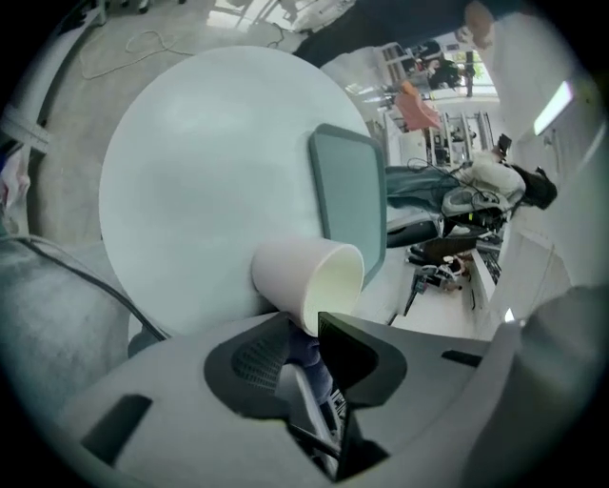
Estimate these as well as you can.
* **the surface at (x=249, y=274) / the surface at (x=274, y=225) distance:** 6.4 centimetres
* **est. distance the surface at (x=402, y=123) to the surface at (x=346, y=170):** 287.7 centimetres
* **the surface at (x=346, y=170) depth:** 23.5 centimetres
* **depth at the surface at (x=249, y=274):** 15.5 centimetres
